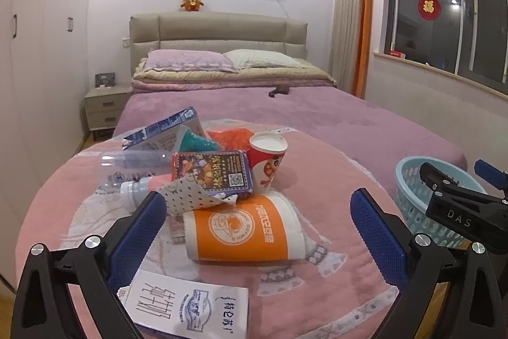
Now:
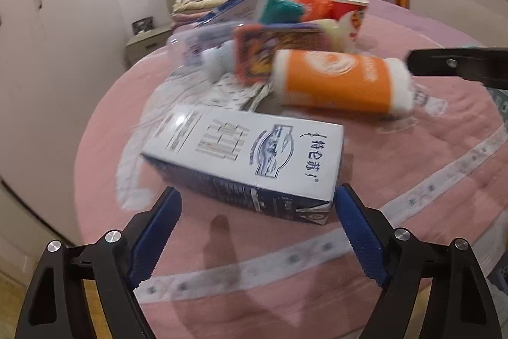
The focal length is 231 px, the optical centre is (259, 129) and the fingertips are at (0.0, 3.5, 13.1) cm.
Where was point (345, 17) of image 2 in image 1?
[258, 166]
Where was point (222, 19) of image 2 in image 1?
[148, 144]
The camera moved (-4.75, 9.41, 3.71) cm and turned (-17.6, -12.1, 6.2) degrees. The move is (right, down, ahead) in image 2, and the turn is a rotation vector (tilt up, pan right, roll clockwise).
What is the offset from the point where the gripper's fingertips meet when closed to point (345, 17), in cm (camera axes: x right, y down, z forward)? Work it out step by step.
Same point in image 1: (258, 166)
Lens distortion: too large to triangulate
Depth ~ 25.4 cm
Right of the camera ~ 11.0 cm
Down from the camera ~ -14.2 cm
From the fingertips = (right, down, depth) - fingertips = (11.0, -14.2, 25.4) - (0.0, 3.5, 13.1) = (11.0, -17.7, 12.3) cm
Between the fingers? no
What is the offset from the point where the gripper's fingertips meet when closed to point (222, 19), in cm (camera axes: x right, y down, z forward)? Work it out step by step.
Same point in image 1: (148, 144)
Lens distortion: too large to triangulate
Depth ~ 30.7 cm
Right of the camera ~ -5.3 cm
Down from the camera ~ -16.0 cm
From the fingertips = (right, down, depth) - fingertips = (-5.3, -16.0, 30.7) - (0.0, 3.5, 13.1) = (-5.3, -19.5, 17.6) cm
Between the fingers? no
